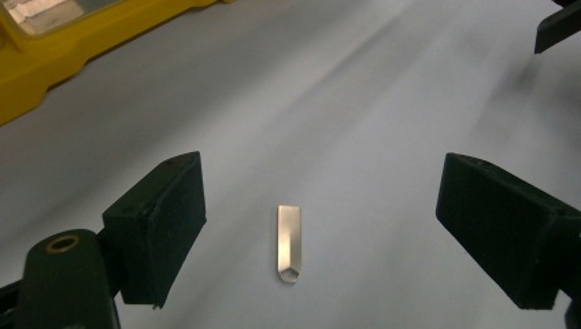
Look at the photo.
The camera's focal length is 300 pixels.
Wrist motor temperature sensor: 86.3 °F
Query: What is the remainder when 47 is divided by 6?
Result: 5
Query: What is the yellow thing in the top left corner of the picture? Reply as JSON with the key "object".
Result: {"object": "yellow plastic frame or container edge"}
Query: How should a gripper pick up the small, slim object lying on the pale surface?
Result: Grip gently by its long sides
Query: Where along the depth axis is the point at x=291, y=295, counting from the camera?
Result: 5.8 inches
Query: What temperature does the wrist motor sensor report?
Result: The wrist motor sensor reports 86.3 °F.
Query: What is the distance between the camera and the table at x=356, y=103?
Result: 8.4 inches
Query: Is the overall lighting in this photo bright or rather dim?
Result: Rather dim
